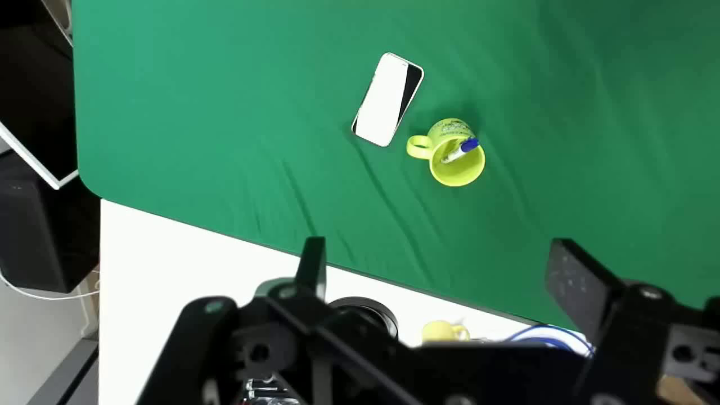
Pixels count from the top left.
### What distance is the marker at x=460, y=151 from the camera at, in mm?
655 mm.

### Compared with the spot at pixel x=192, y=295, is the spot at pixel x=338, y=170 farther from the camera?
No.

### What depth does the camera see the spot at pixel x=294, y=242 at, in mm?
866 mm.

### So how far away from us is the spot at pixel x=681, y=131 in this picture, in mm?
707 mm.

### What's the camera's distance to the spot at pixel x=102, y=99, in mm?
734 mm.

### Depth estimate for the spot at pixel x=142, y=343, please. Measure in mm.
1041 mm.

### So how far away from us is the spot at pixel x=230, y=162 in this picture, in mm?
783 mm.

